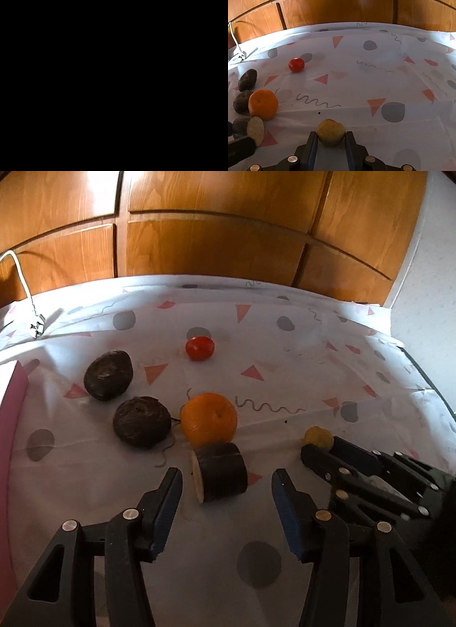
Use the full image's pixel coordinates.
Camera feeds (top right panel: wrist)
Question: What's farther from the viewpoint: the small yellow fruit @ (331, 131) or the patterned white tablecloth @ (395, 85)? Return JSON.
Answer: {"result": "patterned white tablecloth"}

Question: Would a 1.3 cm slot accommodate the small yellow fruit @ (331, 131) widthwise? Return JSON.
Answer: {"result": false}

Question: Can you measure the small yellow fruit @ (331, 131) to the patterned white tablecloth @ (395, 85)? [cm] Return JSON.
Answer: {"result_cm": 12.0}

